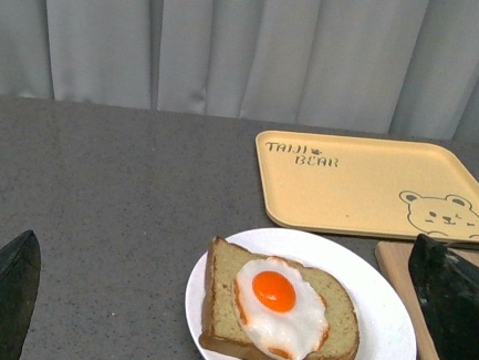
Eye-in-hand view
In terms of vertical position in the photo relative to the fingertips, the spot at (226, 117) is further up.
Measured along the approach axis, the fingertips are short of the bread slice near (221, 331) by 160 millimetres.
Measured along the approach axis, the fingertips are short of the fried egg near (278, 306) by 178 millimetres.
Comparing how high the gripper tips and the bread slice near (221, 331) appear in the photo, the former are higher.
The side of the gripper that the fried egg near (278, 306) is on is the right.
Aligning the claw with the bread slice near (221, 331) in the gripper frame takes 23 millimetres to the right and 224 millimetres down.
